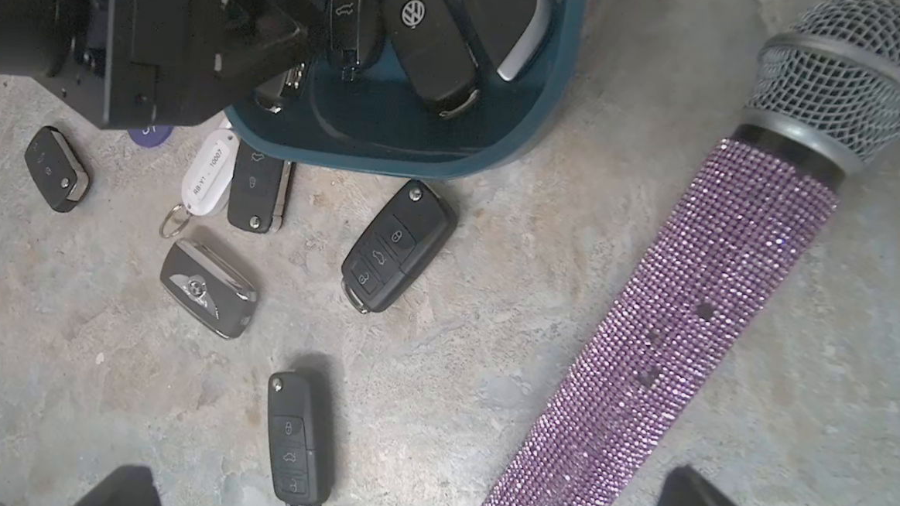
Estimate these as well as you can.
So is the purple rhinestone microphone left of the fingers, or right of them? Tell me briefly.
Right, no doubt.

What is the distance between the camera and the purple rhinestone microphone? Answer in a sentence.
It's 18.1 cm away.

